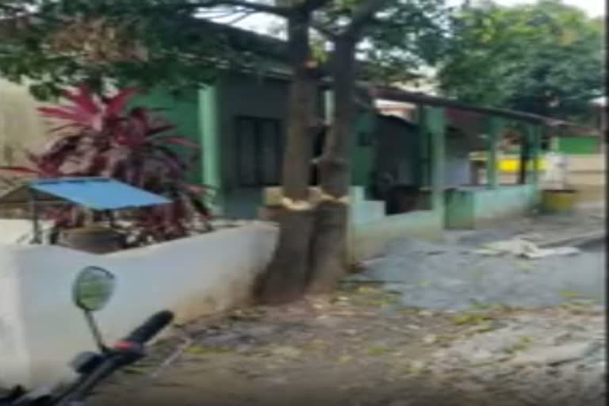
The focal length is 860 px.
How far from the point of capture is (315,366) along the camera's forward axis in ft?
16.6

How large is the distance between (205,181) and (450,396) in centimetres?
516

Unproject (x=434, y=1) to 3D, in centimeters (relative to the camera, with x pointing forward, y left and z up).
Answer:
(650, -99, 152)

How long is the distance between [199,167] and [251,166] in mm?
1287

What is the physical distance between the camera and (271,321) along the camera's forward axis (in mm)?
6246

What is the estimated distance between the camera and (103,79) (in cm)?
727

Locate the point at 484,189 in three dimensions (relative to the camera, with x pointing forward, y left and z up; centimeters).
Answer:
(1205, -253, 18)

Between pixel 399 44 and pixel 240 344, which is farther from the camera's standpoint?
pixel 399 44

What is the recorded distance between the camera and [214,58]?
724 cm

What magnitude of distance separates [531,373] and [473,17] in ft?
10.2

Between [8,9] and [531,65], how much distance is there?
3.81 meters

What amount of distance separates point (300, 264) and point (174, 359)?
202cm

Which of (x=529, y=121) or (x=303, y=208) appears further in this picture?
(x=529, y=121)

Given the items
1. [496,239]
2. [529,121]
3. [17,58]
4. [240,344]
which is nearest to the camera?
[240,344]

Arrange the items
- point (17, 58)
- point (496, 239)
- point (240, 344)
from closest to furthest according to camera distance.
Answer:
1. point (240, 344)
2. point (17, 58)
3. point (496, 239)

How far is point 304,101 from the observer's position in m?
6.93

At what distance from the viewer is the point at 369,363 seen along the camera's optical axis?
5.11 meters

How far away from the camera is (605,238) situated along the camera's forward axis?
2.77ft

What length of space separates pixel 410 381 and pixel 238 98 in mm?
5692

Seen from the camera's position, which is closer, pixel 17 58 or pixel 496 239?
pixel 17 58

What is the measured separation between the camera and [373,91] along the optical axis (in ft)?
26.7

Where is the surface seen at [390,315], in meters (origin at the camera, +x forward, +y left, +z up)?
(6.39, -0.64, -0.84)

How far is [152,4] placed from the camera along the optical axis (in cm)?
615
